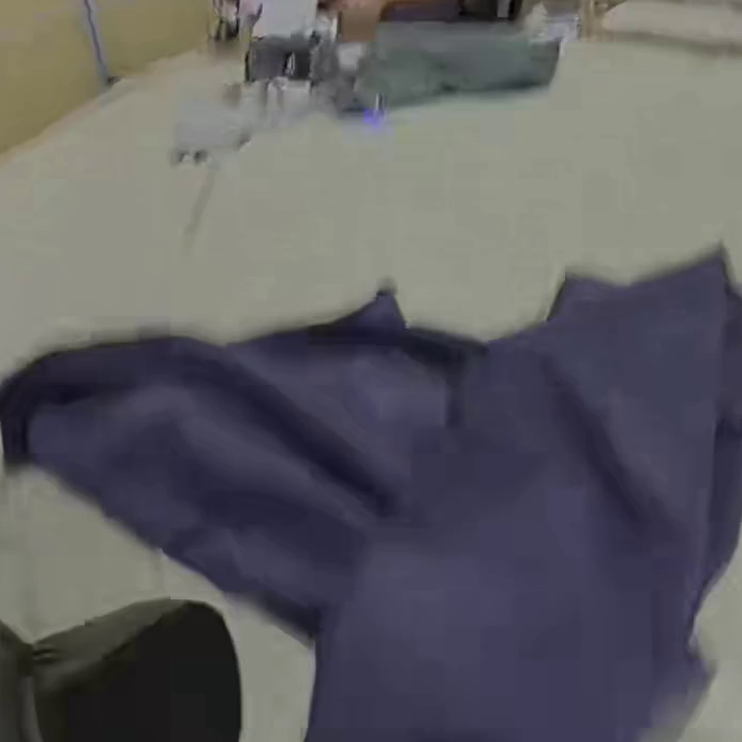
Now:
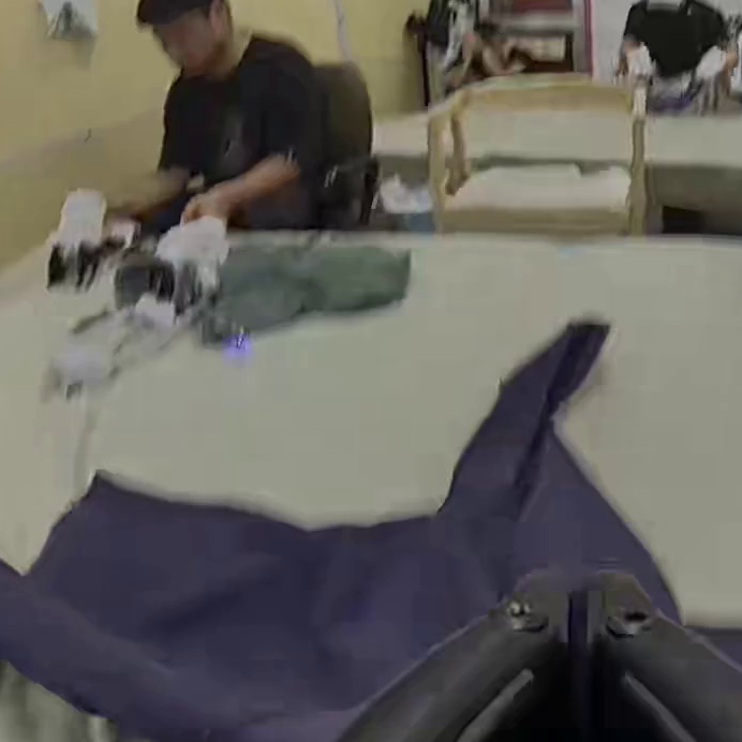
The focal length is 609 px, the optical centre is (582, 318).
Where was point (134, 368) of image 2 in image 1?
[264, 136]
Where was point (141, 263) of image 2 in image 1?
[276, 48]
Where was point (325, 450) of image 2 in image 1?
[455, 205]
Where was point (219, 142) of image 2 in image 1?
out of view
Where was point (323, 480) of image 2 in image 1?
[450, 229]
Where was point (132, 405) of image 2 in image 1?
[259, 168]
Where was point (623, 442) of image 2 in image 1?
out of view
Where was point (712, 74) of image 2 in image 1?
out of view
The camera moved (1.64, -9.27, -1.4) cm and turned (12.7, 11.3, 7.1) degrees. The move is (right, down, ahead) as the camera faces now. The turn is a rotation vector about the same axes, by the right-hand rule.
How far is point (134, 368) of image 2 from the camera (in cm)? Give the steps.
Match in image 1: (264, 136)
Lens distortion: too large to triangulate
Estimated depth: about 69.7 cm
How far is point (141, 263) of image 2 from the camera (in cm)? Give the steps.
Match in image 1: (276, 48)
Lens distortion: too large to triangulate
Estimated depth: about 84.8 cm
